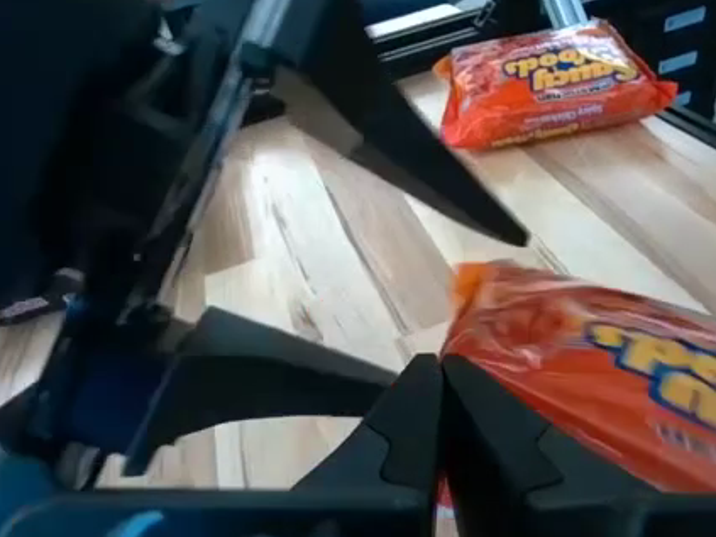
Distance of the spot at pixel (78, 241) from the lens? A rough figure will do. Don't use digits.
Four inches.
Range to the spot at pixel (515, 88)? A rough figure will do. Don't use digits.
Fifteen inches.
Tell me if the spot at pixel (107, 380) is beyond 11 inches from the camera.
No.
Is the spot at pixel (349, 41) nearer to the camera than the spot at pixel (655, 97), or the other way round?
The spot at pixel (349, 41).
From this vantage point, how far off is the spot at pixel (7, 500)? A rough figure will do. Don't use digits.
Four inches.
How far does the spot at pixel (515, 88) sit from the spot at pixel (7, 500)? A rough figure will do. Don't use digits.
Fourteen inches.
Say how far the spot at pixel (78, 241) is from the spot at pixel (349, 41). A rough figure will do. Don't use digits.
Three inches.
